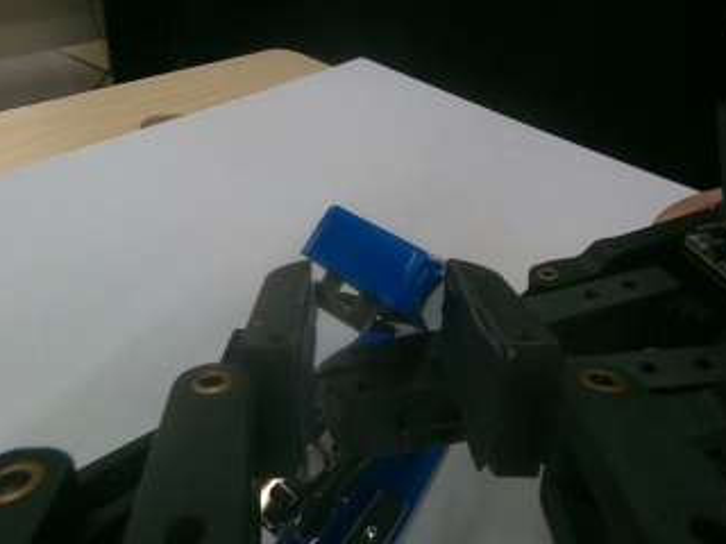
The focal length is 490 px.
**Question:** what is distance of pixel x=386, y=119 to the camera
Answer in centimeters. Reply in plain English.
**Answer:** Seen from the camera, pixel x=386, y=119 lies at a depth of 41.2 cm.

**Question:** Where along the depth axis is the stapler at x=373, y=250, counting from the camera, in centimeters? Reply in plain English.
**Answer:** The estimated depth of the stapler at x=373, y=250 from the camera is 9.7 cm.

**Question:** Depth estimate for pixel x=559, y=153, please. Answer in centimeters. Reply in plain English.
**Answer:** The distance from the camera to pixel x=559, y=153 is 44.5 cm.

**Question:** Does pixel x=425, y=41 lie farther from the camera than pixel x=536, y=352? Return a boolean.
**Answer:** True

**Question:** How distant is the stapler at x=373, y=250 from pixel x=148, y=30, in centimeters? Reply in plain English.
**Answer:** The estimated distance from the stapler at x=373, y=250 to pixel x=148, y=30 is 131.1 cm.

